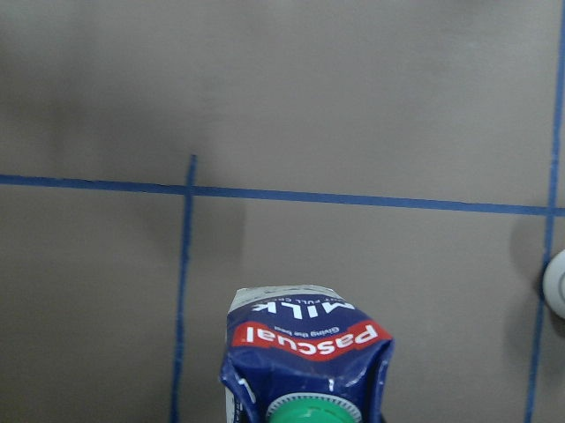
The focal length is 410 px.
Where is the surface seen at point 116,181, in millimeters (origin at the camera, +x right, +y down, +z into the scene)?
(-172, -34, 427)

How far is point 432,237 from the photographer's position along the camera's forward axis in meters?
0.454

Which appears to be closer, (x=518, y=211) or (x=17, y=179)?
(x=17, y=179)

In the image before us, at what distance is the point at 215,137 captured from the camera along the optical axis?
0.432 metres

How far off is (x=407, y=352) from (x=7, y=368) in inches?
16.83

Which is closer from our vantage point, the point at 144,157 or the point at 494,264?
the point at 144,157

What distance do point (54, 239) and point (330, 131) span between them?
12.21 inches

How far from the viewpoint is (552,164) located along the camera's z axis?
0.459 meters

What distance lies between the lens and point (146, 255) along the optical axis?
0.432 metres

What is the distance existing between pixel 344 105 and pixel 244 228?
0.558 feet

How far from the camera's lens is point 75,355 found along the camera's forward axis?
0.431 metres

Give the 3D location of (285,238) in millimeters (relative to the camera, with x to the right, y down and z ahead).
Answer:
(3, 26, 442)

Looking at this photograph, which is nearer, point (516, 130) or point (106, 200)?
point (106, 200)

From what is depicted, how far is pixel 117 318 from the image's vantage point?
0.433 meters

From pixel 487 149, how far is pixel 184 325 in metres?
0.383

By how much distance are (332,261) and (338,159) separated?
0.364 feet

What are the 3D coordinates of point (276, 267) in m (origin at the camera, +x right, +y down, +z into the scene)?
(-0.007, 0.058, 0.443)

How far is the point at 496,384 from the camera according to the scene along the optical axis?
0.466m

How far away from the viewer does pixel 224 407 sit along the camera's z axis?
445 millimetres

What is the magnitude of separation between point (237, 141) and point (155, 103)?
9.3 centimetres

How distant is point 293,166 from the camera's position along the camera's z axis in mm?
439
